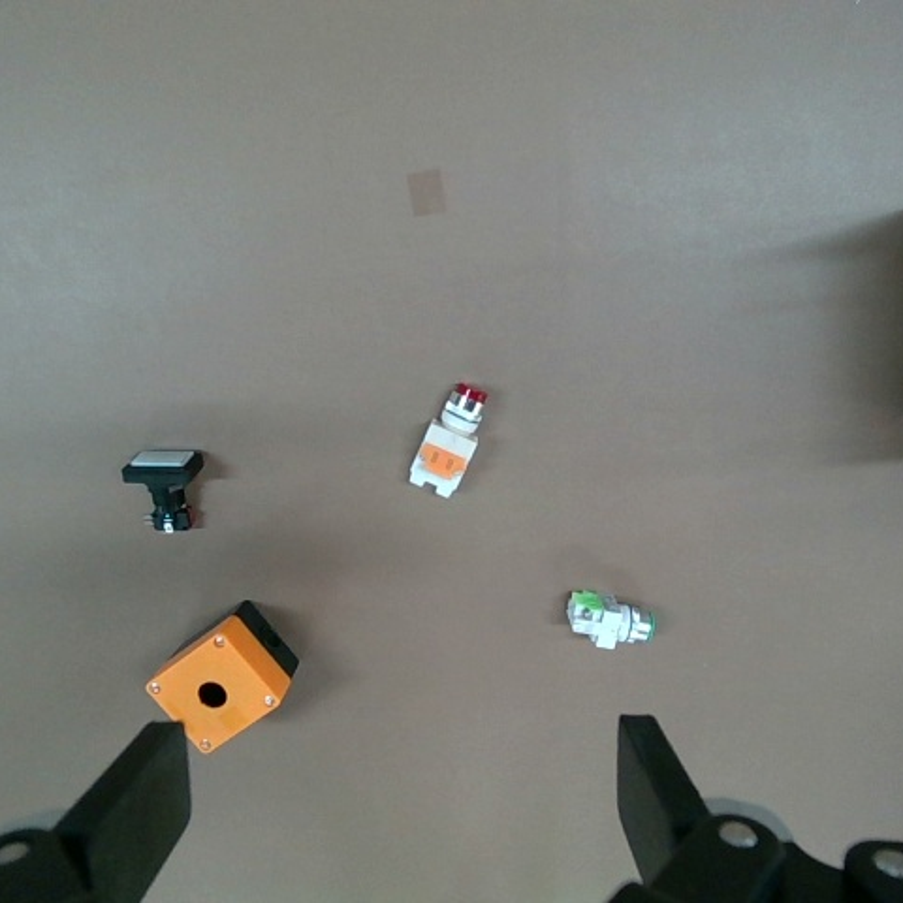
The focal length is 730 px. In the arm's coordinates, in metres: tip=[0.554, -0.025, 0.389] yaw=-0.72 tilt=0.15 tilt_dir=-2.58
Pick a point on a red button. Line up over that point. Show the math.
Red button: pixel (448, 444)
Where the gripper would land: (461, 426)
Error right in the image ≈ -0.009 m
Error up in the image ≈ -0.014 m
Image right, in the arm's axes = (cos(yaw), sin(yaw)) = (cos(-0.72), sin(-0.72)) = (0.752, -0.659)
Image up, in the arm's axes = (-sin(yaw), cos(yaw)) = (0.659, 0.752)
Move = error right × image right + error up × image up = -0.009 × (0.752, -0.659) + (-0.014) × (0.659, 0.752) = (-0.016, -0.005) m
Target = tip + move = (0.554, -0.025) + (-0.016, -0.005) = (0.538, -0.030) m
Length of the move = √((-0.016)² + (-0.005)²) = 0.017 m
Lined up before moving (within 0.02 m)? 0.017 < 0.02, so yes
